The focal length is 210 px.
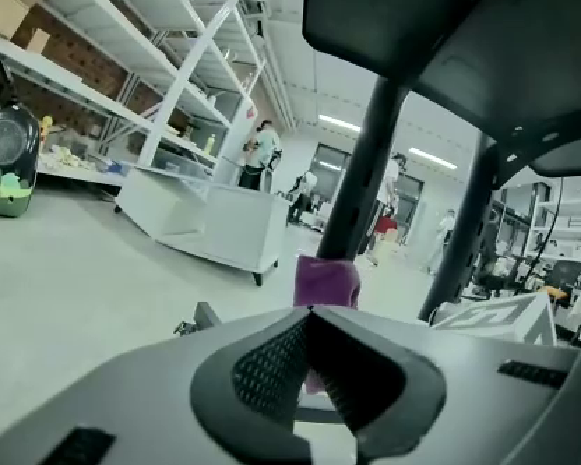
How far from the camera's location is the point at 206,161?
87.28 inches

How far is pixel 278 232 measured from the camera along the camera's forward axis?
1.193 meters

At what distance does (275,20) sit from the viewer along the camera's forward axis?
2.004 meters

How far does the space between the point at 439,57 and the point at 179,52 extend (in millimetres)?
2419

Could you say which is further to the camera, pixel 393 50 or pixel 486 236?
pixel 486 236

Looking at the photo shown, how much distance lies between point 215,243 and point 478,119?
100.0 centimetres

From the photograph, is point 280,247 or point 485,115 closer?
point 485,115

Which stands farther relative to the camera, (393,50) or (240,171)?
(240,171)

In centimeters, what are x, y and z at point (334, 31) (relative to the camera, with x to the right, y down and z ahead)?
(4.8, -23.0, 17.5)

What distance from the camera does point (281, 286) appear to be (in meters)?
1.099

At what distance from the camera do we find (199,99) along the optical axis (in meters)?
1.530

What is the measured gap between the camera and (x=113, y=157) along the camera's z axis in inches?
60.90

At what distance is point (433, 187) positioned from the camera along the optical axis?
5015 millimetres

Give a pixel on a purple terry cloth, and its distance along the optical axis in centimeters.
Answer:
(328, 282), 22.8 centimeters

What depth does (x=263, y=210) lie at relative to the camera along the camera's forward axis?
935mm

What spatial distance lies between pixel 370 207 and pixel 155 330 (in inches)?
22.49

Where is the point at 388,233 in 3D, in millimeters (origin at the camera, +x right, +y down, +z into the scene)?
(1589, 47, 3222)

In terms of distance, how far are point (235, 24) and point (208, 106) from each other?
0.867m
